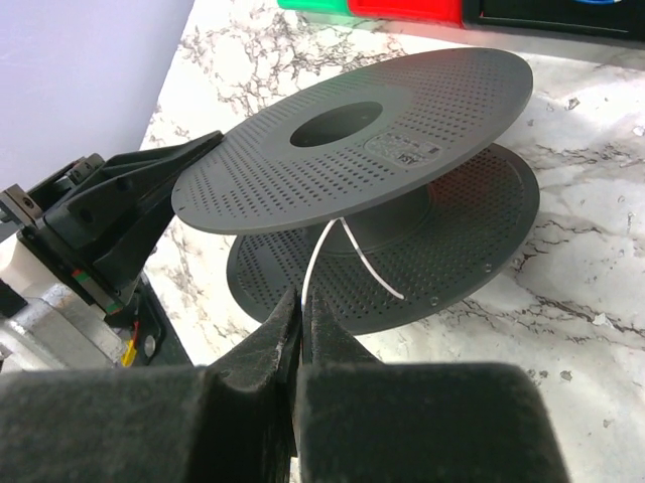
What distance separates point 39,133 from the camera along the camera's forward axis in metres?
0.674

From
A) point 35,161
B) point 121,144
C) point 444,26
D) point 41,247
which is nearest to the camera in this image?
point 41,247

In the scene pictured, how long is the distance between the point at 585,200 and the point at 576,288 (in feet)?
0.173

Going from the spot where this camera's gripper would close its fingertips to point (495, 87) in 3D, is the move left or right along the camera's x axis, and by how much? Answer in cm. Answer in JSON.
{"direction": "right", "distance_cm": 7.4}

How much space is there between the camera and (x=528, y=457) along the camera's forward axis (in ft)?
0.095

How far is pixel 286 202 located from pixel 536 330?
0.605ft

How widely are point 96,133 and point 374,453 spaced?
2.770 ft

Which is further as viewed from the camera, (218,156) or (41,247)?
(218,156)

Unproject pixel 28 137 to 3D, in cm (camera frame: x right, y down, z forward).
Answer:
(-50.8, -18.3, 66.7)

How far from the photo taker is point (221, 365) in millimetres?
77

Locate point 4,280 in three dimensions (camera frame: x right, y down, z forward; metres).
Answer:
(-0.133, 0.015, 0.161)

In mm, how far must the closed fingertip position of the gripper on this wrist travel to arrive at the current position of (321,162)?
57

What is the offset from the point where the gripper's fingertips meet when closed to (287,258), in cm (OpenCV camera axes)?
(-1.9, -1.1, 10.8)

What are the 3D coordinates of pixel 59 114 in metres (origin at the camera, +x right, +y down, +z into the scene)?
(-0.460, -0.226, 0.675)

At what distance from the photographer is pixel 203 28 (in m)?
0.624

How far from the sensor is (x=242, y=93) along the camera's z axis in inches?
20.16

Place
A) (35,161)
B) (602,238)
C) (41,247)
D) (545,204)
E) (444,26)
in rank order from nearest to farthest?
1. (41,247)
2. (602,238)
3. (545,204)
4. (444,26)
5. (35,161)

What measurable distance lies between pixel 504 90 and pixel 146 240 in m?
0.196

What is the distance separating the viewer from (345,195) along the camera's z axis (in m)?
0.136

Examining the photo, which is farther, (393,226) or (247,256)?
(247,256)

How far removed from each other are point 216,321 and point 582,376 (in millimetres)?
378

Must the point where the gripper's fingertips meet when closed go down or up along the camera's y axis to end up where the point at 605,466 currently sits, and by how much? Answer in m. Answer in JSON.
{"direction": "down", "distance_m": 0.100}

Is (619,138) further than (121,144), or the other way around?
(121,144)

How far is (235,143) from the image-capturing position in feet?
0.811

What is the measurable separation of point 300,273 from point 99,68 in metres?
0.654

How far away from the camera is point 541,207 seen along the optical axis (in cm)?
25.0

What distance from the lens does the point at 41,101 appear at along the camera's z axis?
652 millimetres
